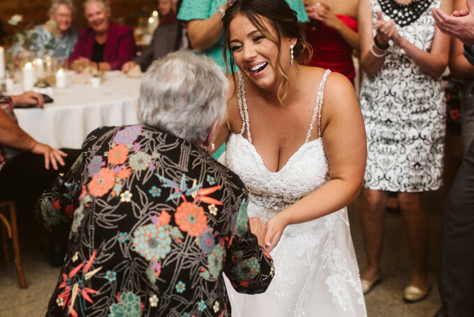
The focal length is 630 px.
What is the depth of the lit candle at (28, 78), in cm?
372.7
